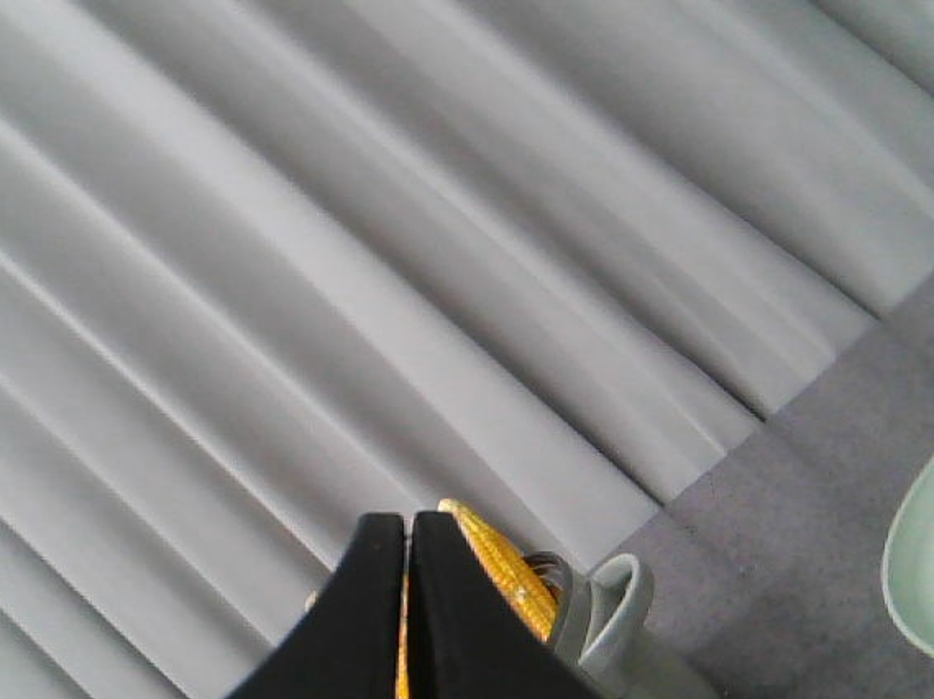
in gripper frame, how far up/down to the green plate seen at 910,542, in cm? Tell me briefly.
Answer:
Shift 15.0cm down.
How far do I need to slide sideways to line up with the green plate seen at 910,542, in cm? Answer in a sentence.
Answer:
The TCP must translate sideways to align with the green plate seen at 910,542, by 24.5cm to the right.
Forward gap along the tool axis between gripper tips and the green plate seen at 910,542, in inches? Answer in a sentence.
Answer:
Ignoring sideways offset, the green plate seen at 910,542 is ahead of the fingertips along the approach axis by 9.4in.
